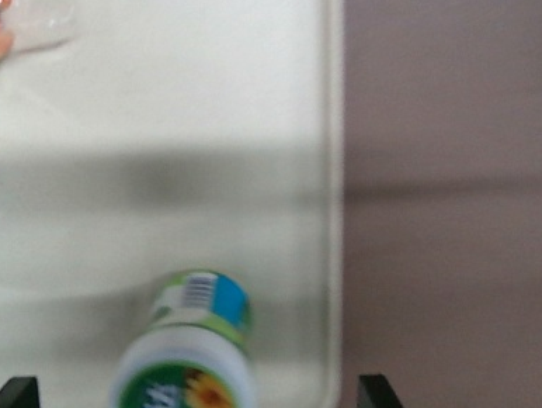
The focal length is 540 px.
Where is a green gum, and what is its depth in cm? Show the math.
Location: (183, 400)
Opposite edges: (117, 375), (252, 375)
Span in pixels = 252 − 117 = 135 px
Real span ≈ 5.0 cm
Depth = focal length × real span ÷ span in pixels = 540 × 5.0 ÷ 135 = 20.0 cm
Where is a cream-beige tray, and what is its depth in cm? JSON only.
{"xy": [177, 68], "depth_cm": 24.9}
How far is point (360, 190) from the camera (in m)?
0.260
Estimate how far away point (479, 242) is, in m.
0.264
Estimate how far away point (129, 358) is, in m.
0.201
